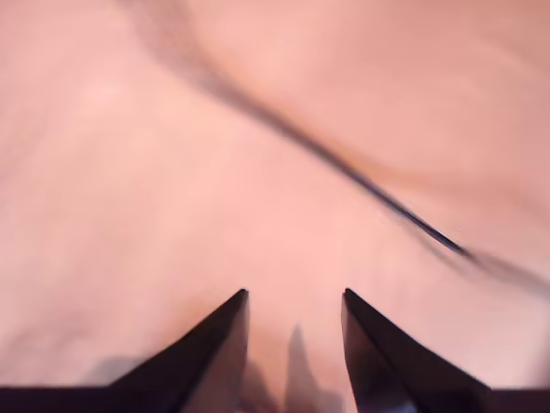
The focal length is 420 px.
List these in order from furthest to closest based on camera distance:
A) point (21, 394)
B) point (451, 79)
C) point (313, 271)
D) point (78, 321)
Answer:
1. point (451, 79)
2. point (313, 271)
3. point (78, 321)
4. point (21, 394)

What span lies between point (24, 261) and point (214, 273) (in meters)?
0.077

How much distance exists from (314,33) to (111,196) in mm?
124

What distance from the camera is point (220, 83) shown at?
0.650ft

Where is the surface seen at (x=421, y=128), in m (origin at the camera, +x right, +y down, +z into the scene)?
(0.079, -0.042, 0.228)

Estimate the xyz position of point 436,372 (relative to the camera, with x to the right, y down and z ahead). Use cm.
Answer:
(3.2, 3.3, 8.2)

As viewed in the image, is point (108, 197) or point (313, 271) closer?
point (108, 197)

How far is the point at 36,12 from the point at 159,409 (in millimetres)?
177

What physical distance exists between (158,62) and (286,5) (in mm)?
68

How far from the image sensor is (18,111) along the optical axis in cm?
17.6

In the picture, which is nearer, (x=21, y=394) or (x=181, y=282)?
(x=21, y=394)

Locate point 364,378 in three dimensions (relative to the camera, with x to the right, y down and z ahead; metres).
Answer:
(0.022, 0.042, 0.104)

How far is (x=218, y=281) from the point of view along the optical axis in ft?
0.649

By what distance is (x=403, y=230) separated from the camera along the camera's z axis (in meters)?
0.225

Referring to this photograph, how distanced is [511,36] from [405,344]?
226 mm

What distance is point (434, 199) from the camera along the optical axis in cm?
23.0

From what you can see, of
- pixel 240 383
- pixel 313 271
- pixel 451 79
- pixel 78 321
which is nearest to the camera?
pixel 240 383

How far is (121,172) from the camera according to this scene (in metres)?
0.187

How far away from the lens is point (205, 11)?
19.6 cm

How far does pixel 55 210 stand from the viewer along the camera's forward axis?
18.0 cm

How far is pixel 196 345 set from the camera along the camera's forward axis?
0.311ft

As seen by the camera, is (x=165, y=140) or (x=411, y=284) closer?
(x=165, y=140)

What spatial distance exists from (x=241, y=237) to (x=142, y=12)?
109mm
